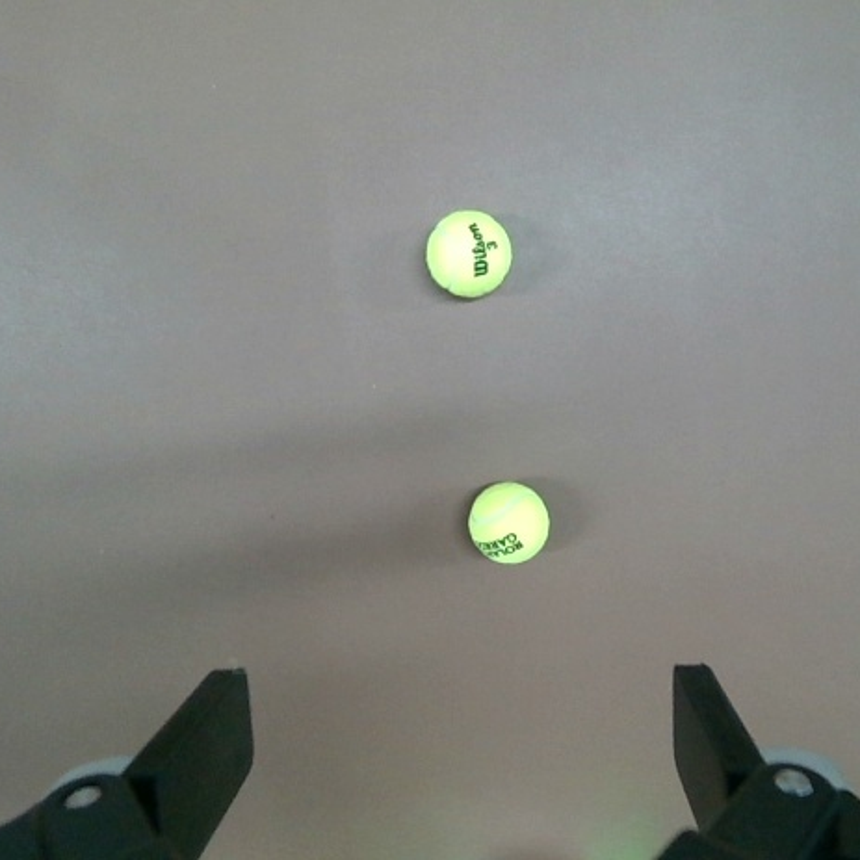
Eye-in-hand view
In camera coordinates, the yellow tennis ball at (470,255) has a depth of 55.1 cm.
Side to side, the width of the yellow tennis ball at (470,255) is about 6.7 cm.
